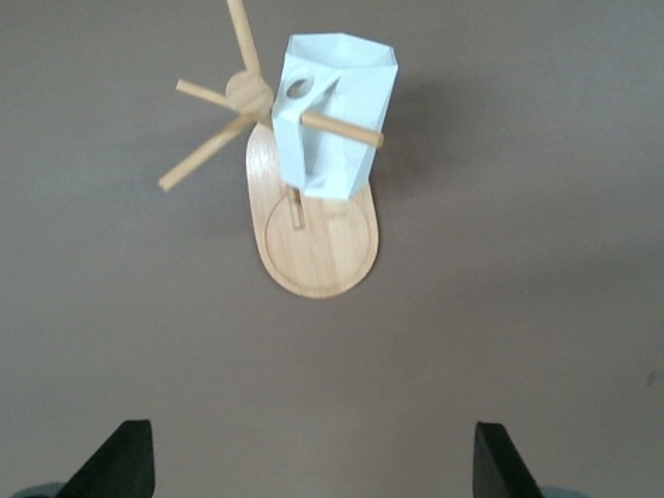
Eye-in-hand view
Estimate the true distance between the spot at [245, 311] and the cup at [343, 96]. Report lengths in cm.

Approximately 34.9 centimeters.

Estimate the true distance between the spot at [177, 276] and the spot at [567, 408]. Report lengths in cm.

Approximately 48.4 centimeters.

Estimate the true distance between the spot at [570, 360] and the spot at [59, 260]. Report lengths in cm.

Approximately 60.8 centimeters.

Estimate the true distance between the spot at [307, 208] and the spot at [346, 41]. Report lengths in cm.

Approximately 26.9 centimeters.

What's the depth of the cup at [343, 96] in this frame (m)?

0.357 meters, roughly.

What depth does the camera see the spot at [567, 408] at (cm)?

63.3 centimeters from the camera.

